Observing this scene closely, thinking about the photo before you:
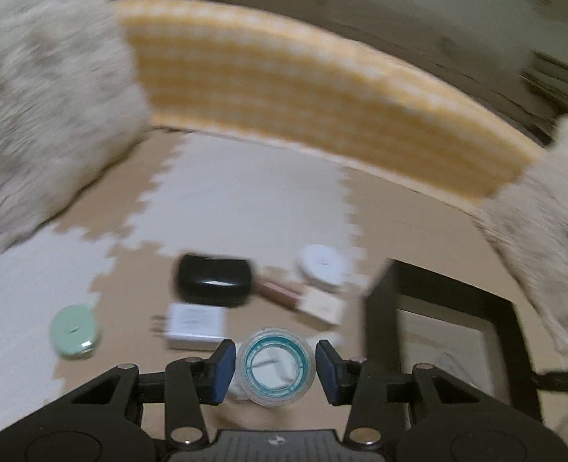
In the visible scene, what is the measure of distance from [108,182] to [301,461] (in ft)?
1.384

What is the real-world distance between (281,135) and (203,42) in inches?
8.66

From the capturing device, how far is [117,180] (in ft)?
1.227

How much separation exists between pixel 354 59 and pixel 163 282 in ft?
1.342

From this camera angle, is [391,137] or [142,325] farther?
[391,137]

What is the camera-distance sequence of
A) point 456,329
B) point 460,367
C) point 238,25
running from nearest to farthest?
1. point 460,367
2. point 456,329
3. point 238,25

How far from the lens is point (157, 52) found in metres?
0.402

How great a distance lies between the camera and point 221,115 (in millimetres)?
509

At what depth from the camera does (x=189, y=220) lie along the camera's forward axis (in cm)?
35.0

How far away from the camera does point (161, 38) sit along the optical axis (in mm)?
383

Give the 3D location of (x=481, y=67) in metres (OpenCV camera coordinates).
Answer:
(1.170, -1.035, 1.337)

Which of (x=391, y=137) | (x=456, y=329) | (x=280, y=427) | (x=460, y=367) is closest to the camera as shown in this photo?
(x=280, y=427)

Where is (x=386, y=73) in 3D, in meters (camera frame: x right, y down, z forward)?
(0.161, -0.255, 0.415)

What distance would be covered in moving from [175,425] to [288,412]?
0.189 m

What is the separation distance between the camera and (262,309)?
11.25 inches

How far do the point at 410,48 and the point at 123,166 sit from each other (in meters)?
1.485

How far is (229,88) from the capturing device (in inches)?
18.16

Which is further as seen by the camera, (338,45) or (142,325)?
(338,45)

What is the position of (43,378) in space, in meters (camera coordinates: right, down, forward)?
(-0.204, 0.115, 0.171)

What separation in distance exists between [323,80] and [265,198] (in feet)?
0.691

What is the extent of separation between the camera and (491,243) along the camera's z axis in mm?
520

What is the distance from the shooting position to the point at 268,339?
0.455 feet

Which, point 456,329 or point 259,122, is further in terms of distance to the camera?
point 259,122
